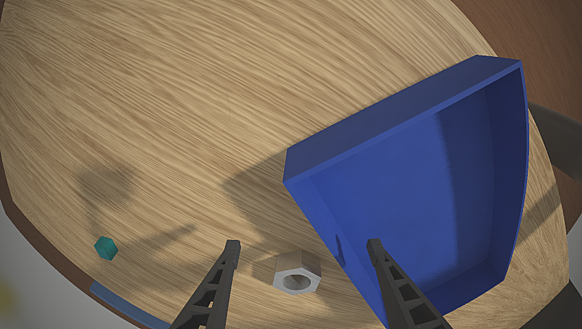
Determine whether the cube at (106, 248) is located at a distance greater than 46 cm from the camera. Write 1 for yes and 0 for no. 0
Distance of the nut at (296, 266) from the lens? The nut at (296, 266) is at a depth of 16.9 cm.
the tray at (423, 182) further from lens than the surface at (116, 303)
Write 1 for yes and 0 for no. 0
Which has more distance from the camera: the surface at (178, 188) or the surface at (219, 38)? Comparing how far the surface at (219, 38) and the surface at (178, 188) are from the camera, the farther is the surface at (178, 188).
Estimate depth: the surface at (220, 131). The distance from the camera to the surface at (220, 131) is 14.2 cm.
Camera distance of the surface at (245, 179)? The scene depth at the surface at (245, 179) is 15.7 cm.
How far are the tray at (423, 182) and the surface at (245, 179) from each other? The direct distance between the tray at (423, 182) and the surface at (245, 179) works out to 13.1 cm.
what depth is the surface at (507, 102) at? Looking through the camera, the surface at (507, 102) is about 9.5 cm away.
